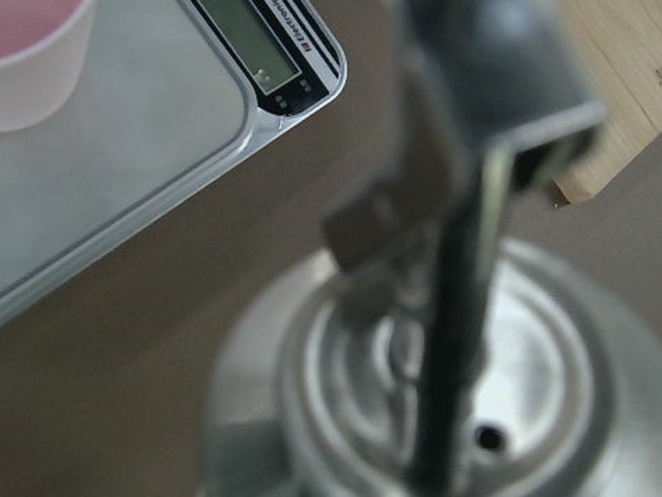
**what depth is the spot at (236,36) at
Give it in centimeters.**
27.6 cm.

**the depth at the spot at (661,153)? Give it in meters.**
0.371 m.

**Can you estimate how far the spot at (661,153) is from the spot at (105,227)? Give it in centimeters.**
31.0 cm.

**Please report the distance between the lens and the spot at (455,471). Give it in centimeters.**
13.0 cm.

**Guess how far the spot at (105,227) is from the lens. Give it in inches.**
9.3 in.

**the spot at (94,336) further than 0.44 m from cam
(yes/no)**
No.

